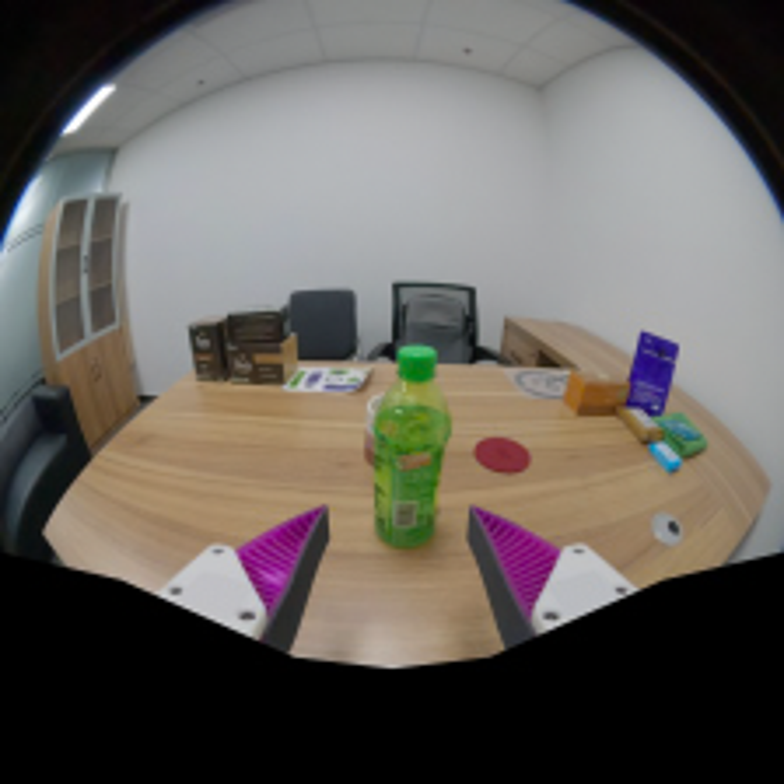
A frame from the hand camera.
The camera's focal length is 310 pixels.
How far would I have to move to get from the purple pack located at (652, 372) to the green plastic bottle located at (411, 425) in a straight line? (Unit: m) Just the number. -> 0.651
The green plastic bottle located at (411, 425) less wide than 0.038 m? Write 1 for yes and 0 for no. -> 0
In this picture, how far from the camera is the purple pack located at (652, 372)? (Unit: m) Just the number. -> 0.508
